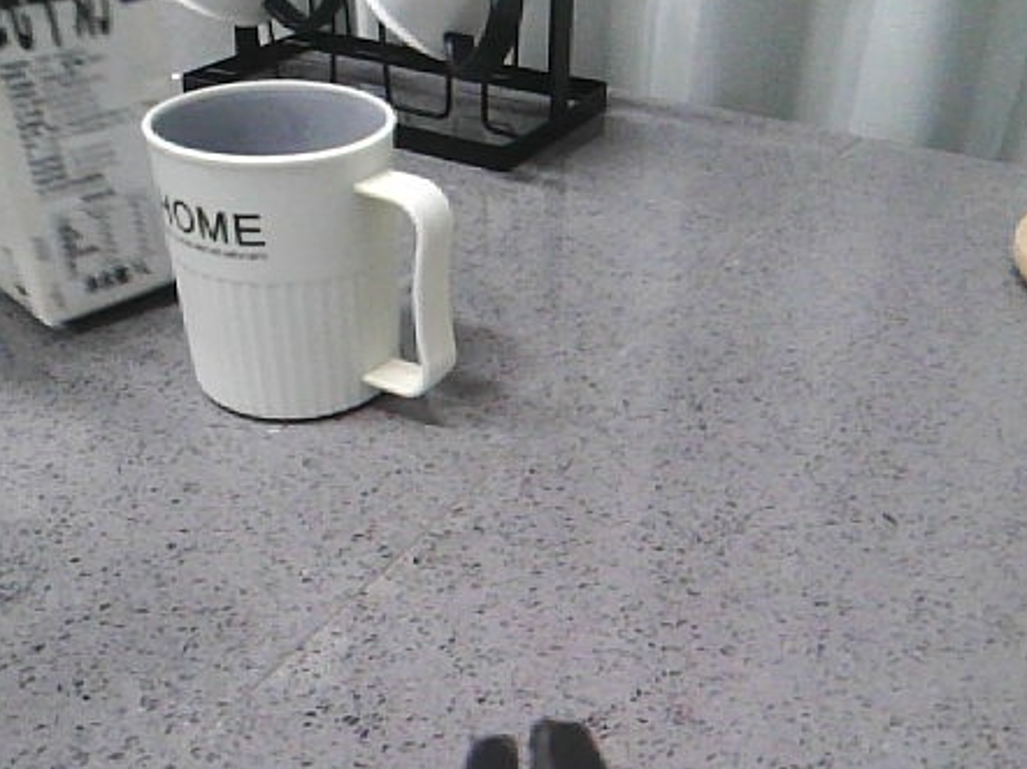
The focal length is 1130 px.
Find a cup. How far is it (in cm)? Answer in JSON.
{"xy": [282, 193], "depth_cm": 33.8}
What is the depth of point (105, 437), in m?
0.389
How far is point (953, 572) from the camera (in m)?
0.336
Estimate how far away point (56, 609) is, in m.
0.317
